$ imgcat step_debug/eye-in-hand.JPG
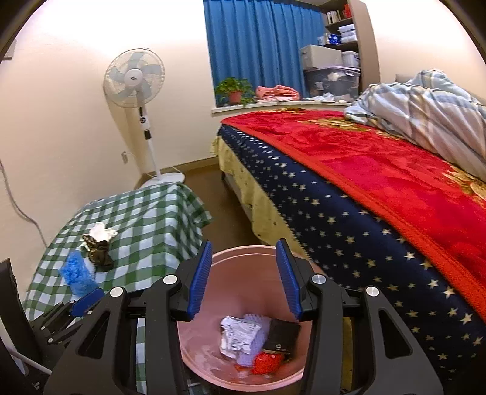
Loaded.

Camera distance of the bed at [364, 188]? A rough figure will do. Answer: About 8 inches
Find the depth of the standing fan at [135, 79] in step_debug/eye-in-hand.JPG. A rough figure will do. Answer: About 34 inches
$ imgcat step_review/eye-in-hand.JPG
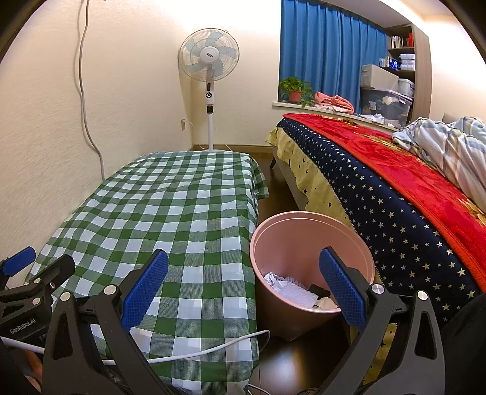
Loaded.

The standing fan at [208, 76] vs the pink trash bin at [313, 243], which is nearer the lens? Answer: The pink trash bin
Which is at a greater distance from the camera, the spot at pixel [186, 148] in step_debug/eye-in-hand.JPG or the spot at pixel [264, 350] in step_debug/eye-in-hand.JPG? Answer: The spot at pixel [186, 148] in step_debug/eye-in-hand.JPG
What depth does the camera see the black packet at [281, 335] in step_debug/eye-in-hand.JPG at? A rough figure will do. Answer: About 13 inches
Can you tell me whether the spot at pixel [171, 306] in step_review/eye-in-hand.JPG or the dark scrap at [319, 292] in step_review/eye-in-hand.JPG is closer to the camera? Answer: The spot at pixel [171, 306] in step_review/eye-in-hand.JPG
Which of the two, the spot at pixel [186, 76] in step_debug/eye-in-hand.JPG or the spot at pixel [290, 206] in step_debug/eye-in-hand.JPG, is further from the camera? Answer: The spot at pixel [186, 76] in step_debug/eye-in-hand.JPG
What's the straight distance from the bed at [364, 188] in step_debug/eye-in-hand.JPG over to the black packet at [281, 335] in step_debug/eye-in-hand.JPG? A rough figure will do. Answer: About 13 inches
